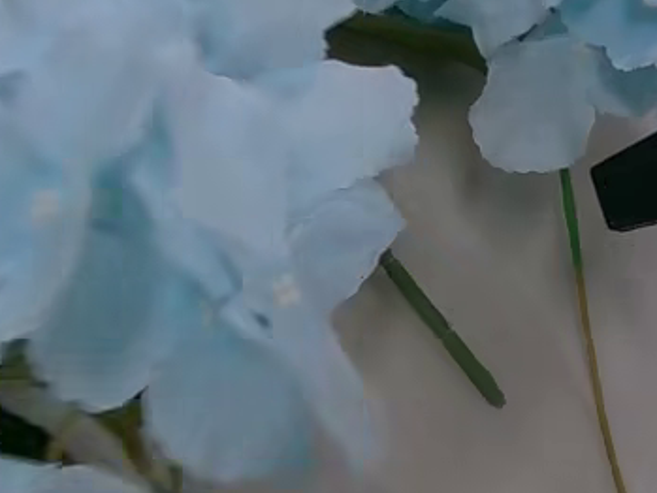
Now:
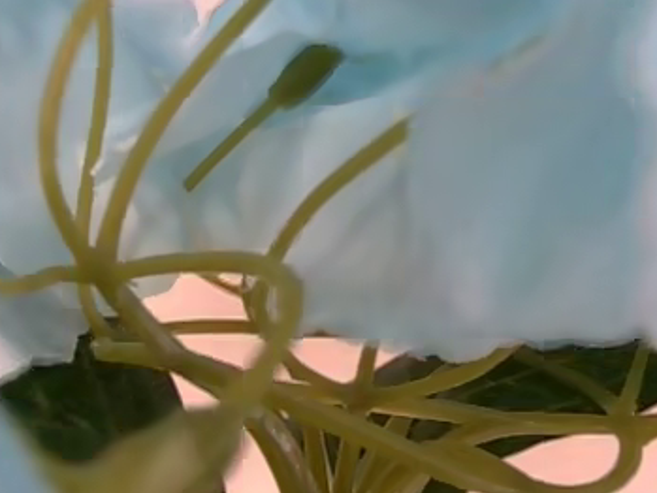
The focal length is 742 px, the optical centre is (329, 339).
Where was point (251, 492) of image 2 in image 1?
out of view
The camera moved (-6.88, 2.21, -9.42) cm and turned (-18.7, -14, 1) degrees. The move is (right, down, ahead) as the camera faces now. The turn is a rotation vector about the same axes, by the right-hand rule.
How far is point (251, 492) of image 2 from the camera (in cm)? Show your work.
In image 1: out of view, so can't triangulate
Estimated depth ≈ 28.4 cm
